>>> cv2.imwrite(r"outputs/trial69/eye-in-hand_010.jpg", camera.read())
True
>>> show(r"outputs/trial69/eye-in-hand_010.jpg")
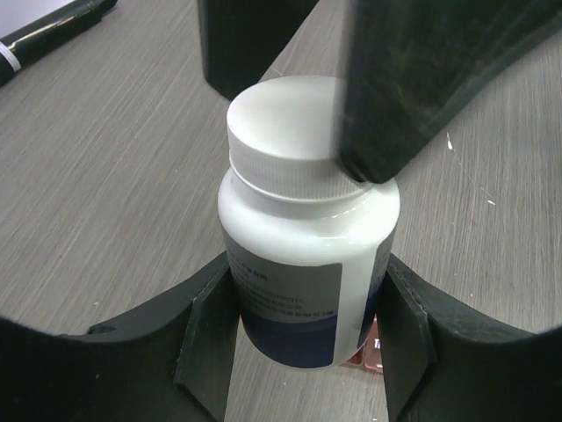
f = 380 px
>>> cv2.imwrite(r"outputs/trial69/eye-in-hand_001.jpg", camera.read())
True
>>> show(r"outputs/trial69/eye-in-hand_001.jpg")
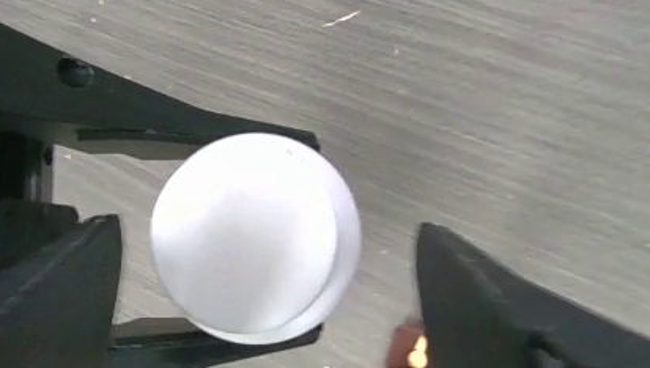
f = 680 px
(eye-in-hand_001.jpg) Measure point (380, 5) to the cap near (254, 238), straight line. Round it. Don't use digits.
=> thirty-one centimetres
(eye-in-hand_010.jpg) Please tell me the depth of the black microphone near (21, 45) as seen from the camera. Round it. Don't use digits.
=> fifty centimetres
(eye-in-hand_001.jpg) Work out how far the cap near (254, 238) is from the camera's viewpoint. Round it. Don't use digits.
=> fourteen centimetres
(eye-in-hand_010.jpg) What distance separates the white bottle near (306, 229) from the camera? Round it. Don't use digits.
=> nine centimetres
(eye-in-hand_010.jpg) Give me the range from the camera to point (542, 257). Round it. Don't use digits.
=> thirty-six centimetres
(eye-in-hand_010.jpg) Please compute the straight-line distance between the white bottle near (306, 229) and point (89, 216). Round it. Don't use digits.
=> thirty-seven centimetres
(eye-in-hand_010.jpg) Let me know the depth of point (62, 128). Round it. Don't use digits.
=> forty-six centimetres
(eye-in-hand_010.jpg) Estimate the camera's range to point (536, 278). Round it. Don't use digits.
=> thirty-five centimetres
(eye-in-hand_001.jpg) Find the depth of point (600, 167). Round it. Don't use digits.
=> thirty-eight centimetres
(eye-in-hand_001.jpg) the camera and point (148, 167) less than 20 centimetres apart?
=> nope
